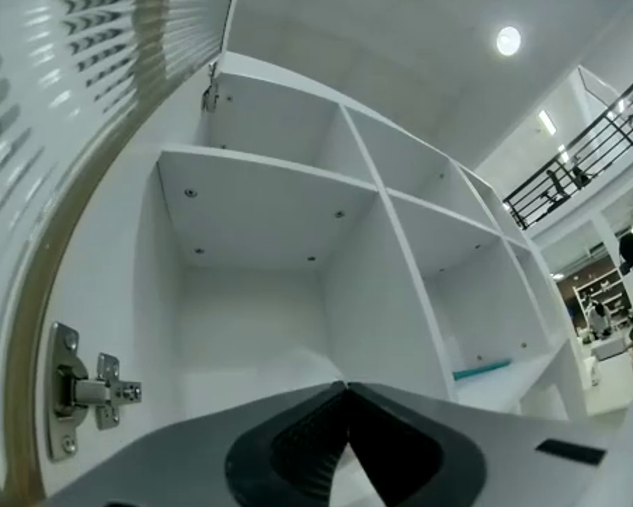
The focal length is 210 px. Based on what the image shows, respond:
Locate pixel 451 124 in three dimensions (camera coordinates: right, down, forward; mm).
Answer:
(2430, -2511, 3229)

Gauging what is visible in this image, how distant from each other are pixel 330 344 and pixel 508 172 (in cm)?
537.2

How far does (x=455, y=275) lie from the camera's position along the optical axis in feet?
1.747

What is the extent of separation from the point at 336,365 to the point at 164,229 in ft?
1.129

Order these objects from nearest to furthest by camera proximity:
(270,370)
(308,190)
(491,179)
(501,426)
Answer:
(501,426), (308,190), (270,370), (491,179)

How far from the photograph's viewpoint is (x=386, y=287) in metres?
0.249

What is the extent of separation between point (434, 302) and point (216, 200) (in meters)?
0.582

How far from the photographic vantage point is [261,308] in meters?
0.381

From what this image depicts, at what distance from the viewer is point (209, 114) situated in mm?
408

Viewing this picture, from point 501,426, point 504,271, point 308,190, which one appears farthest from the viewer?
point 504,271

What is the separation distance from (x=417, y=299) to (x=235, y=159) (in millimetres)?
244

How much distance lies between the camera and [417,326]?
0.195 m

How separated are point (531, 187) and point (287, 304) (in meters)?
5.277

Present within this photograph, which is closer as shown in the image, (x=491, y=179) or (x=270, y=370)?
(x=270, y=370)

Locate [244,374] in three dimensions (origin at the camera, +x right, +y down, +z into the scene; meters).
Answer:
(-0.121, 0.192, 0.309)

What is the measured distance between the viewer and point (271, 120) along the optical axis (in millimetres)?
468

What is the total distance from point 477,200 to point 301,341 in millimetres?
584

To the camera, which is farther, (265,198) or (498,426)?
(265,198)

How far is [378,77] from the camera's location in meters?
2.723

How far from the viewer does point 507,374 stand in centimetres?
27.2

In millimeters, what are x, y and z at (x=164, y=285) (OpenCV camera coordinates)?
(-201, 38, 253)

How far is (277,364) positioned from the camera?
1.094 ft

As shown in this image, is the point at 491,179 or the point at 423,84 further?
the point at 491,179
